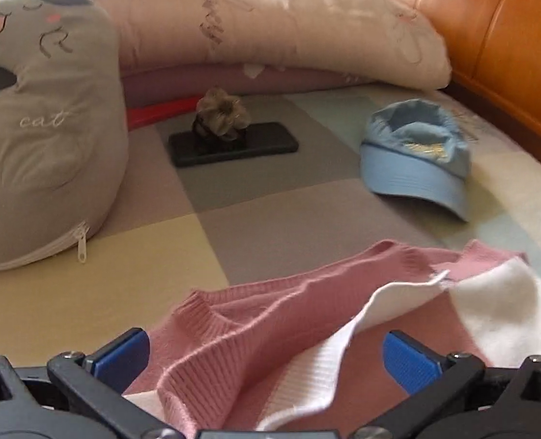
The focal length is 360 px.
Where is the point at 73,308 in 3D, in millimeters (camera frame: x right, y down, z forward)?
(-160, 69, 255)

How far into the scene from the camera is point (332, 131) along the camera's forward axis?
531 millimetres

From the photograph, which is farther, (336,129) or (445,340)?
(336,129)

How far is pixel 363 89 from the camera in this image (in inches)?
27.88

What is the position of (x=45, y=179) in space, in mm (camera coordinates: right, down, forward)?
(-193, -38, 266)

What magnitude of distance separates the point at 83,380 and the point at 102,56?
35.4 centimetres

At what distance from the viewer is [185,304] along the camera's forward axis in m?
0.254

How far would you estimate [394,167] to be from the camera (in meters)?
0.427

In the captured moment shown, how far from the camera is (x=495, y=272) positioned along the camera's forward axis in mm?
289

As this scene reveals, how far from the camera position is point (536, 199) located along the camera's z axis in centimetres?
48.9

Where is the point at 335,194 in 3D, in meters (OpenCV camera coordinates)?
(0.075, -0.029, 0.408)

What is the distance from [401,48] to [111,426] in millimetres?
759

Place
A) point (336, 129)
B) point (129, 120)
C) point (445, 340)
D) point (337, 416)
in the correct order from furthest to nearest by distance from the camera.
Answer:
point (336, 129)
point (129, 120)
point (445, 340)
point (337, 416)

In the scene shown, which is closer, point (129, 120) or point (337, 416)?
point (337, 416)

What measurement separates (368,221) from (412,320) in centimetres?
14.5

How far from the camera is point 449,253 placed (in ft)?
1.108

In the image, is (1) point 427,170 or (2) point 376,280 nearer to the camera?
(2) point 376,280

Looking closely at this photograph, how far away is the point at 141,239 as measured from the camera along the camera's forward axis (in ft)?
1.053

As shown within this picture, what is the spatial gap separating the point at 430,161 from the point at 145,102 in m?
0.405

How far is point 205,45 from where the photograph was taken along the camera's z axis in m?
0.470

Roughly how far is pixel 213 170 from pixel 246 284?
0.583 ft

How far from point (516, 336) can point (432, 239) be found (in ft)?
0.486

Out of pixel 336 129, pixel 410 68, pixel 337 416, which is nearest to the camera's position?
pixel 337 416
